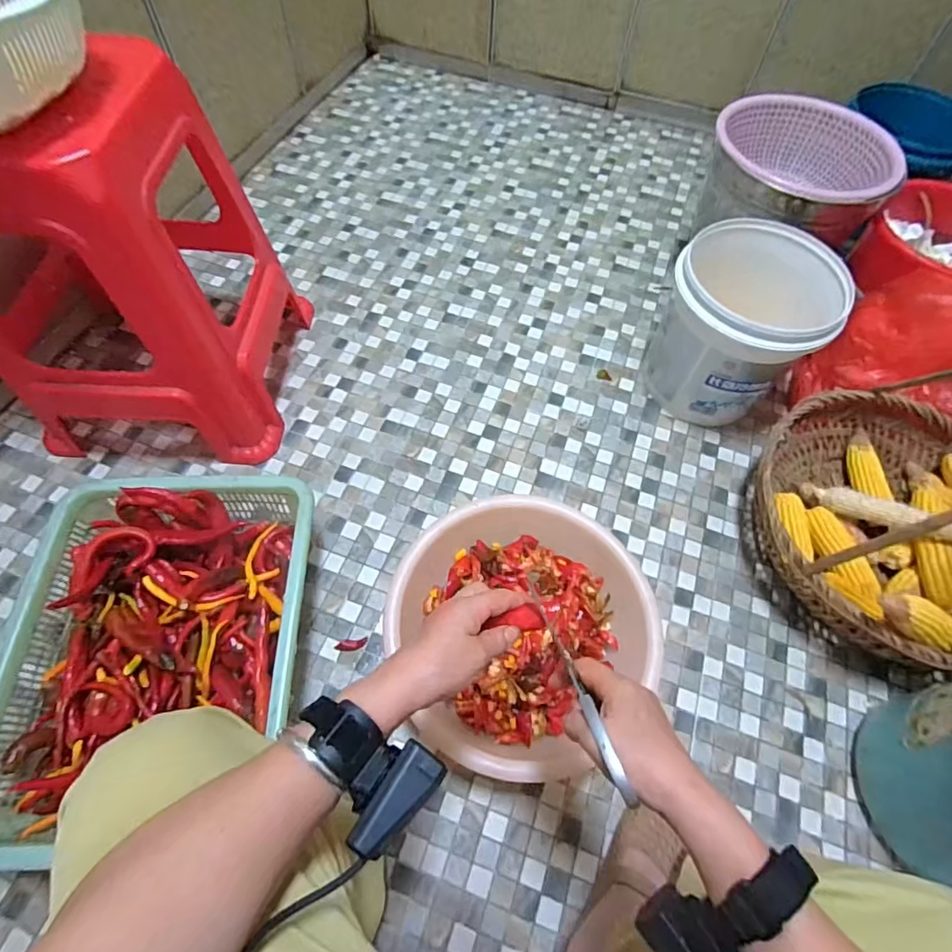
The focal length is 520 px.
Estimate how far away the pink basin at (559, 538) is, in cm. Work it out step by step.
Opposite edges: (525, 495), (525, 785)
Physical size ~ 40.5 cm
Apparent size = 785 - 495 = 290 px
Distance = focal length * physical size / apparent size = 520 * 40.5 / 290 = 72.6 cm
